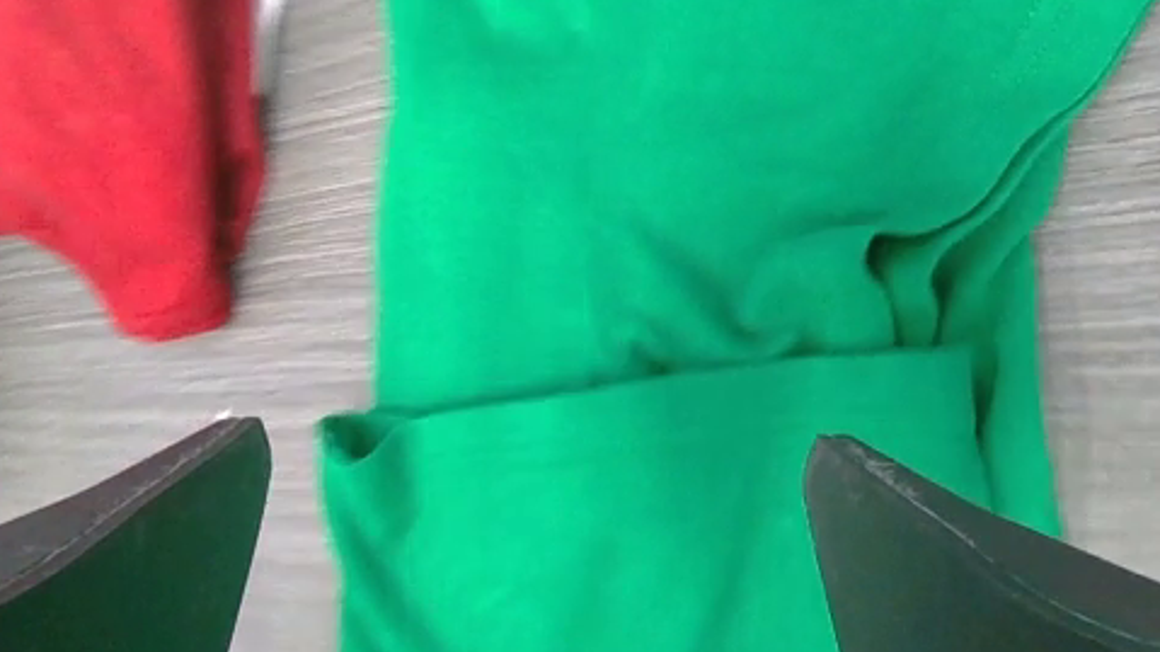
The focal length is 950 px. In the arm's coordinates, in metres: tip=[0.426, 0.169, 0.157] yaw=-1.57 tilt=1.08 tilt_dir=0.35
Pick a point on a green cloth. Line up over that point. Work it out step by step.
Green cloth: at (751, 49)
Where the gripper would land: (775, 450)
Offset right in the image ≈ -0.006 m
Offset up in the image ≈ 0.110 m
Image right, in the arm's axes = (cos(yaw), sin(yaw)) = (cos(-1.57), sin(-1.57)) = (0.001, -1.000)
Image up, in the arm's axes = (-sin(yaw), cos(yaw)) = (1.000, 0.001)
Move = offset right × image right + offset up × image up = -0.006 × (0.001, -1.000) + 0.110 × (1.000, 0.001) = (0.110, 0.006) m
New position = tip + move = (0.426, 0.169) + (0.110, 0.006) = (0.536, 0.175) m
Length of the move = √(0.110² + 0.006²) = 0.110 m
Lined up already (within 0.02 m)? 0.110 ≥ 0.02, so no
